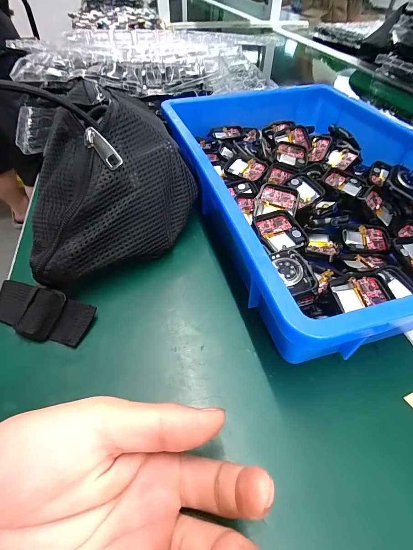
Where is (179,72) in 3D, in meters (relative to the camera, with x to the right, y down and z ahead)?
(-0.037, -0.285, 0.411)

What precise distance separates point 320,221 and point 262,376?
150 mm

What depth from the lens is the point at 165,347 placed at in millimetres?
214

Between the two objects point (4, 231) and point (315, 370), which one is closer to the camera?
point (315, 370)

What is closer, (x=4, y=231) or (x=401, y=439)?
(x=401, y=439)

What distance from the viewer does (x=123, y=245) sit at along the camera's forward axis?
0.794ft

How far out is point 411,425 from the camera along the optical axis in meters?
0.177

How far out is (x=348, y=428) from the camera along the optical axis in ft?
0.575

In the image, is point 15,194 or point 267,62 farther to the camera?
point 15,194

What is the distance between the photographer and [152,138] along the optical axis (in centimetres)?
24.9

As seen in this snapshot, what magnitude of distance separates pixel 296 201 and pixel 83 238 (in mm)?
189

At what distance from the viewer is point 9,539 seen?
0.365 ft

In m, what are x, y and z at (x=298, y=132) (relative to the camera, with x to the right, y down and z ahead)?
(0.112, -0.173, 0.356)

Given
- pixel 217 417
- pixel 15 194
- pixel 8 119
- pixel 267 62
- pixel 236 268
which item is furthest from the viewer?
pixel 15 194

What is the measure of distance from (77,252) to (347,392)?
213mm

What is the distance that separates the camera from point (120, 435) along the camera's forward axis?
0.427ft

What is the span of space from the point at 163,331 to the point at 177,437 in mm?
95

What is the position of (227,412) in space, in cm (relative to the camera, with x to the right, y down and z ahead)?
(1.3, 8.6, 18.2)

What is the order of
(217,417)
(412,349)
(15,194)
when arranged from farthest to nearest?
(15,194) > (412,349) > (217,417)

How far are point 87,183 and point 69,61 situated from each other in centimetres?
29.4

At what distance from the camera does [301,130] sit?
357 mm

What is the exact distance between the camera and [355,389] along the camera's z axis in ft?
0.620
